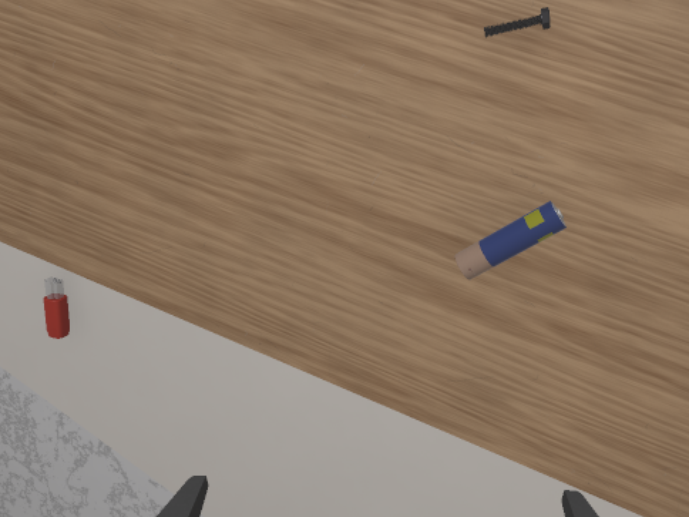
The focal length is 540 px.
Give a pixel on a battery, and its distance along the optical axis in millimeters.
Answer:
[510, 239], 310 millimeters

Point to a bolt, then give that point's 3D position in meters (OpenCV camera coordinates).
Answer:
(521, 23), at (0.096, -0.127, 0.288)

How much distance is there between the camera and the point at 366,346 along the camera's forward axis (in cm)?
38.2

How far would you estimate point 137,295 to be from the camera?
43.6 cm

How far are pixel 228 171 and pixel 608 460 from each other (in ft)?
1.05

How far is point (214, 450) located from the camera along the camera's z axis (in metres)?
0.46

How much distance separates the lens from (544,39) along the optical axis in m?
0.29

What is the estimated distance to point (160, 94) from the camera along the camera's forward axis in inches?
14.96

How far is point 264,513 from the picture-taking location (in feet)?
1.50

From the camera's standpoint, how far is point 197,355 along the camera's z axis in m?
0.43

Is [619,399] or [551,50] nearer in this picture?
[551,50]

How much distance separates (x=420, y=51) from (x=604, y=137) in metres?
0.12

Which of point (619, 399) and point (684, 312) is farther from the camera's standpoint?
point (619, 399)

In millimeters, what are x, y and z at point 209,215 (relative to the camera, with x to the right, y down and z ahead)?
(-96, -31, 394)

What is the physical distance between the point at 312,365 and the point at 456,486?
0.14 meters

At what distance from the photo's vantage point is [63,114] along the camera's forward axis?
411mm

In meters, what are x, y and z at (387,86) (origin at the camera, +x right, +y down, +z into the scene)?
(0.026, -0.104, 0.327)

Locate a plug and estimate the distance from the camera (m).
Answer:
(56, 309), 0.451 m

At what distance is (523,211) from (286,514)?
314mm
